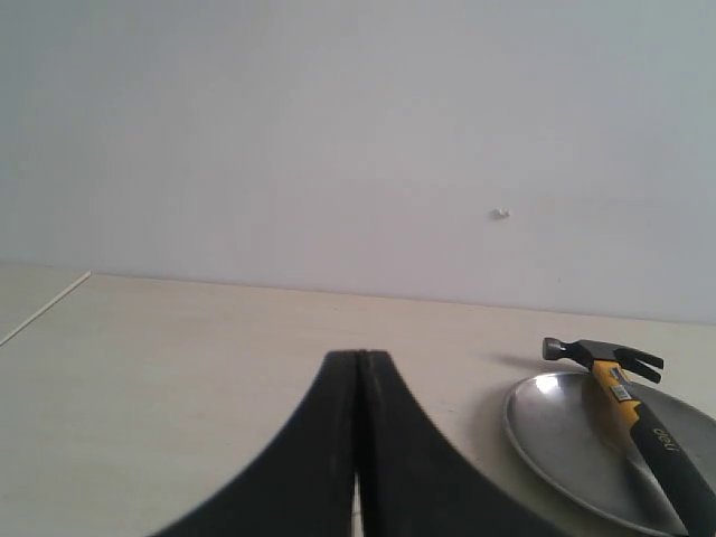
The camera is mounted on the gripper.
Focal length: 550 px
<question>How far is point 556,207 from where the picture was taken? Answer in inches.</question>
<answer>25.9</answer>
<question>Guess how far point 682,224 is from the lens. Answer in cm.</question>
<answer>65.7</answer>
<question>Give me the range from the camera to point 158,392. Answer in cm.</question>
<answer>49.8</answer>
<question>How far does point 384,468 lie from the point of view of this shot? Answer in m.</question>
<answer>0.074</answer>
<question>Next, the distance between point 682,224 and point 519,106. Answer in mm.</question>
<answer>245</answer>
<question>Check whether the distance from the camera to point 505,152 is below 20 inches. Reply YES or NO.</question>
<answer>NO</answer>
